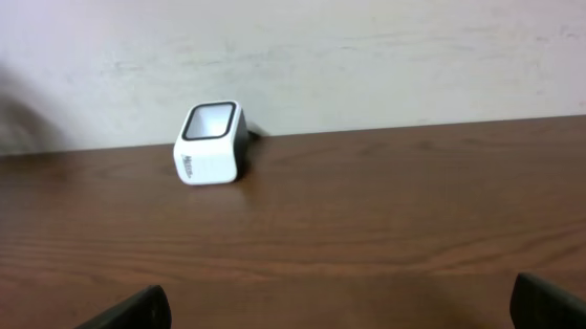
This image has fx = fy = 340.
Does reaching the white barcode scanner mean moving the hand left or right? The answer is left.
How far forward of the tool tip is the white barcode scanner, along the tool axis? Approx. 0.380 m.
